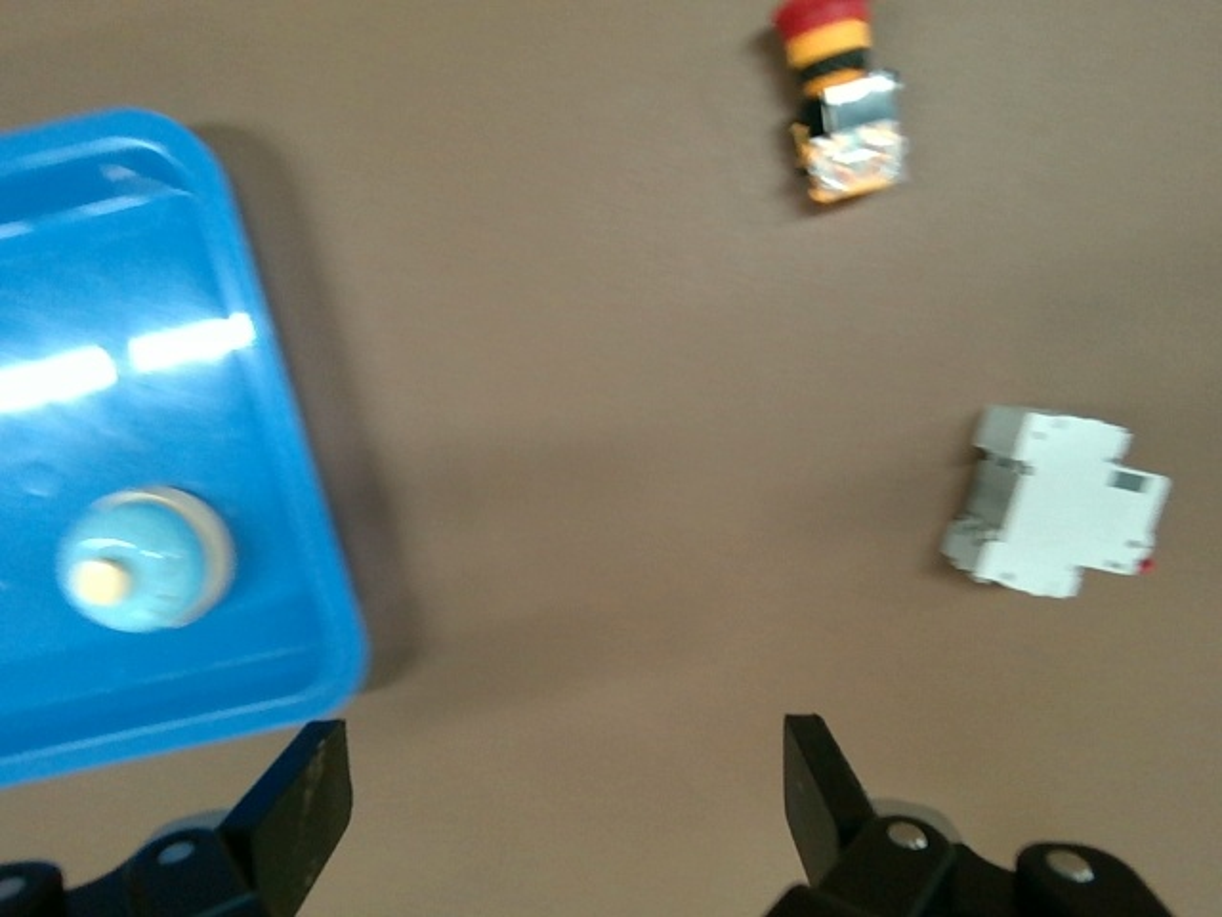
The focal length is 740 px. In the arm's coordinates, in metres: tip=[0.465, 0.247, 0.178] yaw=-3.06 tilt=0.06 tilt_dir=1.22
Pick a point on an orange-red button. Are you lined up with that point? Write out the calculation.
Orange-red button: pixel (841, 113)
Spot straight below the gripper: (598, 519)
Offset right in the picture ≈ 0.099 m
Offset up in the picture ≈ 0.170 m
Picture right, in the arm's axes = (cos(yaw), sin(yaw)) = (cos(-3.06), sin(-3.06)) = (-0.997, -0.082)
Picture up, in the arm's axes = (-sin(yaw), cos(yaw)) = (0.082, -0.997)
Move = offset right × picture right + offset up × picture up = 0.099 × (-0.997, -0.082) + 0.170 × (0.082, -0.997) = (-0.085, -0.178) m
Target = tip + move = (0.465, 0.247) + (-0.085, -0.178) = (0.380, 0.069) m
Length of the move = √((-0.085)² + (-0.178)²) = 0.197 m
Lined up (within 0.02 m)? 0.197 ≥ 0.02, so no
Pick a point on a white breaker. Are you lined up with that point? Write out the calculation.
White breaker: pixel (1053, 499)
Spot straight below the gripper: (598, 519)
Offset right in the picture ≈ 0.194 m
Offset up in the picture ≈ 0.015 m
Picture right, in the arm's axes = (cos(yaw), sin(yaw)) = (cos(-3.06), sin(-3.06)) = (-0.997, -0.082)
Picture up, in the arm's axes = (-sin(yaw), cos(yaw)) = (0.082, -0.997)
Move = offset right × picture right + offset up × picture up = 0.194 × (-0.997, -0.082) + 0.015 × (0.082, -0.997) = (-0.192, -0.031) m
Target = tip + move = (0.465, 0.247) + (-0.192, -0.031) = (0.273, 0.216) m
Length of the move = √((-0.192)² + (-0.031)²) = 0.194 m
Lined up (within 0.02 m)? 0.194 ≥ 0.02, so no
